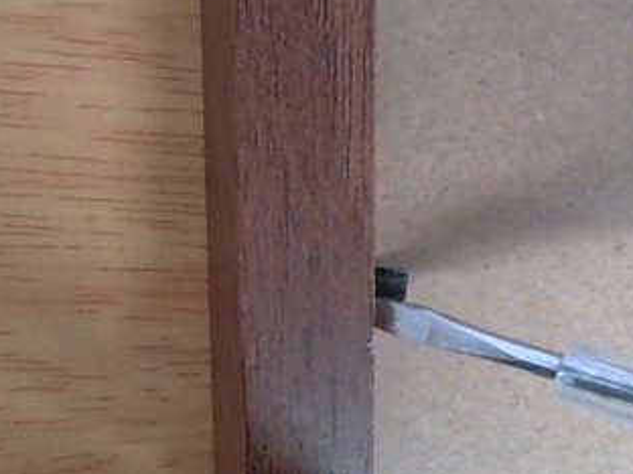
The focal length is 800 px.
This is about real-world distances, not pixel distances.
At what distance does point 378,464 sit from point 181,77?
53 mm

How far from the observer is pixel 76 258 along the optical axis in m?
0.089

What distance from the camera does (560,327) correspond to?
0.107m

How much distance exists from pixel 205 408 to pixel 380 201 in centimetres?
3.3

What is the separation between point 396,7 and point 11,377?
6.2 cm

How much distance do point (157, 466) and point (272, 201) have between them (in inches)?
1.47

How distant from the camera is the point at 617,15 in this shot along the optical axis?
107 millimetres

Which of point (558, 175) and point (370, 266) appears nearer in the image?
point (370, 266)

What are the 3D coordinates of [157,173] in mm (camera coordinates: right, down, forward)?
(-18, -7, 92)

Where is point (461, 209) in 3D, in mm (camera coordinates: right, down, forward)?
(18, -3, 101)

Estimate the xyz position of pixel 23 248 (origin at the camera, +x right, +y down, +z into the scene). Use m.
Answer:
(-0.032, 0.001, 0.087)

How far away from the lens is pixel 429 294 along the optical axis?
0.100 metres

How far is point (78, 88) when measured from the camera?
88 millimetres

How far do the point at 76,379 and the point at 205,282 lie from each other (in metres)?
0.019

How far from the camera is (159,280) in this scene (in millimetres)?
92

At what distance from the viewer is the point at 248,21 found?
0.078 meters

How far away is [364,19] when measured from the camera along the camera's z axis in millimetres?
82

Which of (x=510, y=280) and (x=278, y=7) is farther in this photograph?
(x=510, y=280)

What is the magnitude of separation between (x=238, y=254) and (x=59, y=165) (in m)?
0.025

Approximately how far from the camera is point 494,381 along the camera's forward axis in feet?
0.341
